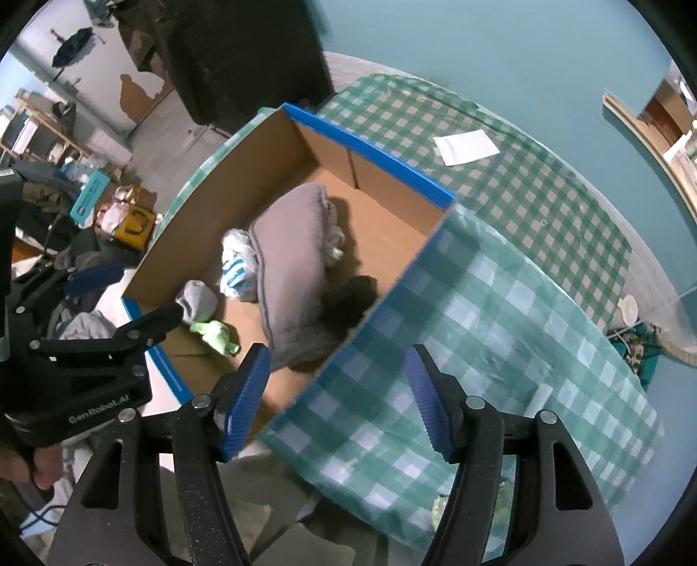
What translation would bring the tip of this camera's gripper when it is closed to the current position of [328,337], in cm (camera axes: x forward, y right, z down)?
(10.9, -0.9, 1.4)

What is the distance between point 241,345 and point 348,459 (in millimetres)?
192

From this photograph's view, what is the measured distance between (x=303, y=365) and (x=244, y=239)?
0.17m

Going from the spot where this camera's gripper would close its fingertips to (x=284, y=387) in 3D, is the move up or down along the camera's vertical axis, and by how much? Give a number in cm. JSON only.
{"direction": "down", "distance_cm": 8.8}

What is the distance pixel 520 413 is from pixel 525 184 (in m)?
0.67

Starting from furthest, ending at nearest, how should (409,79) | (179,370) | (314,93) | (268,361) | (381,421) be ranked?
(314,93)
(409,79)
(381,421)
(179,370)
(268,361)

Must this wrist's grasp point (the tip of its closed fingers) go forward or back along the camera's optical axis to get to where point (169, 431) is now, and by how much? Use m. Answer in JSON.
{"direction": "back", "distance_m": 0.066}

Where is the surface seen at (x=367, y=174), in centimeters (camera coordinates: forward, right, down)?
(27.9, 3.3, -11.8)

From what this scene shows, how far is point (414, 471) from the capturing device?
0.817ft

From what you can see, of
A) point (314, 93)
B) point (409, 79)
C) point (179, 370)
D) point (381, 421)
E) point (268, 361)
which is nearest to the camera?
point (268, 361)

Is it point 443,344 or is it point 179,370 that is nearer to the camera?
point 179,370

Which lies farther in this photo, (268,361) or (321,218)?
(321,218)

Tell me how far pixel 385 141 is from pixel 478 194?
0.33 meters

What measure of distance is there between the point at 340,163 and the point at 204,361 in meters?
0.30

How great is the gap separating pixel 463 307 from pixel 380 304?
0.15 m

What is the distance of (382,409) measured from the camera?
27.4 cm

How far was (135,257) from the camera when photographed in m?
1.23

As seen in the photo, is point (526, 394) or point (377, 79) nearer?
point (526, 394)

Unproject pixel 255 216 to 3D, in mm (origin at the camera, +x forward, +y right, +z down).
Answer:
(353, -113, -90)

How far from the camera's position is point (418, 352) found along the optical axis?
0.349ft

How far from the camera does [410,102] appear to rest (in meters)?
0.75

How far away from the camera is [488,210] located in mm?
615

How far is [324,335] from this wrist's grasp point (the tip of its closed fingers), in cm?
11.1

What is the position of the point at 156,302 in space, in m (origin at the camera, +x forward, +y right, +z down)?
(0.300, -0.241, 0.028)

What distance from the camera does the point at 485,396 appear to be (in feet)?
0.83

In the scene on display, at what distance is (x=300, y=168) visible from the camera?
35.7 cm

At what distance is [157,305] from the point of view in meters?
0.30
